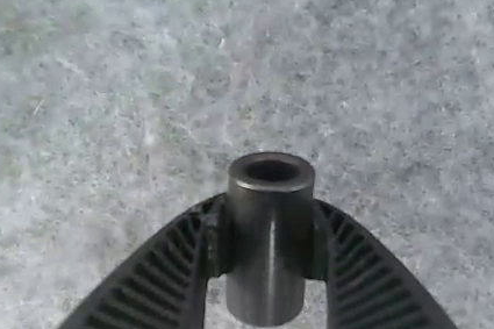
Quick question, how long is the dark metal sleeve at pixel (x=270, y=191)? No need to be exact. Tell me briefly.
I'd guess 0.04 metres.
